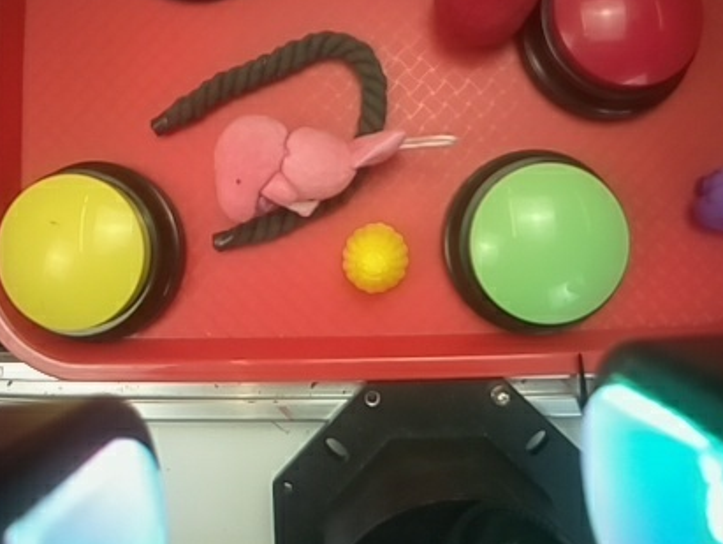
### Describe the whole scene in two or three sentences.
A red tray holds several large dome-shaped push buttons with black bases, along with a pink soft toy, a curved dark rope and a small ridged yellow ball. A purple object is partly visible at the right edge. Below the tray are a metal rail and a black mounting piece, with blurry gripper fingers in the lower corners.

### What's the depth to the yellow-topped button near <73, 250>? In cm, please. Leave out the unit.
25.2

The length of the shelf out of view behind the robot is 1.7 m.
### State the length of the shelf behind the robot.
1.7 m

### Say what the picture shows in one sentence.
It shows a close view from above of a tray with colourful push buttons, a pink soft toy, a dark rope and a few other small objects on it.

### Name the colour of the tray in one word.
Red

### How far is it from the yellow-topped button near <73, 250> over to the point at <248, 106>? In cm, please. Leave out the unit.
10.7

### What distance separates the point at <43, 224> from the point at <176, 213>? In cm, please. Leave out the unit.
5.9

